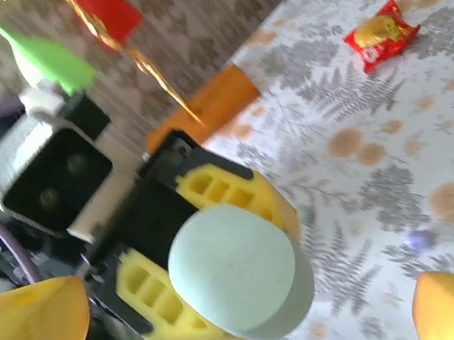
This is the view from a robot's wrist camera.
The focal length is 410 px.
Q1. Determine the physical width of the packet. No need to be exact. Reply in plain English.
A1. It's about 72 mm across.

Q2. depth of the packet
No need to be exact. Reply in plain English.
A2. I'd say 525 mm.

